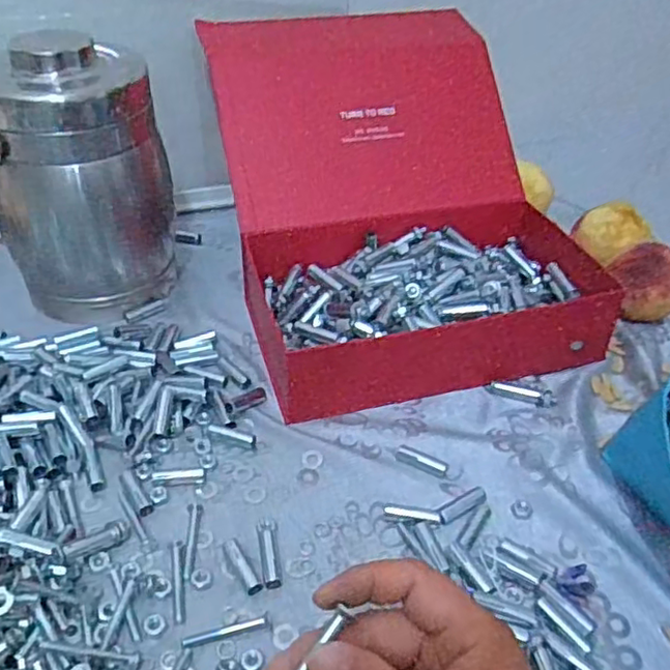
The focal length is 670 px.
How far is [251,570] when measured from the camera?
0.435 m

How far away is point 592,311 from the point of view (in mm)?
568

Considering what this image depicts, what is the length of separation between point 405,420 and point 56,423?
274mm

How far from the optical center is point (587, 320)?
0.572m

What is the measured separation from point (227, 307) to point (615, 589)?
1.357 ft

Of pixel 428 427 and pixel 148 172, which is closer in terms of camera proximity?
pixel 428 427

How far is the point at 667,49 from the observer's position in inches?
37.12

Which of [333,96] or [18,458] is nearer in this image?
[18,458]

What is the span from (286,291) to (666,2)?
0.698m

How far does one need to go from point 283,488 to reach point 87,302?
11.64 inches

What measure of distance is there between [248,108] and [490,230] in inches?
10.77

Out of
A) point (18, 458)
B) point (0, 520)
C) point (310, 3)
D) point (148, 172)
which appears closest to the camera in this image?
point (0, 520)

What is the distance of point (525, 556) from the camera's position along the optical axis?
44.5cm

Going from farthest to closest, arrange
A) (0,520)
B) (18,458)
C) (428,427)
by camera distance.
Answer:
(428,427) > (18,458) > (0,520)

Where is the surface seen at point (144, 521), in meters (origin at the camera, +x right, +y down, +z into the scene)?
(-0.133, 0.131, 0.465)

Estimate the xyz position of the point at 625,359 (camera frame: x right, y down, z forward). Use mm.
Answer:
(263, 23, 609)

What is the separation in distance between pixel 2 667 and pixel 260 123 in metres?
0.498

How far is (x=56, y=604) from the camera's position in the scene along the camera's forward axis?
1.318ft

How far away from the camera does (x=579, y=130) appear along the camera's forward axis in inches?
43.23

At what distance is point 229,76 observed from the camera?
2.141ft

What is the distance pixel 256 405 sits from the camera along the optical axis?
55.5 centimetres

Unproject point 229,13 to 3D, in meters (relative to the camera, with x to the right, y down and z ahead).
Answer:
(-0.116, -0.353, 0.740)

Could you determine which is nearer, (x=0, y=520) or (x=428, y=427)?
(x=0, y=520)
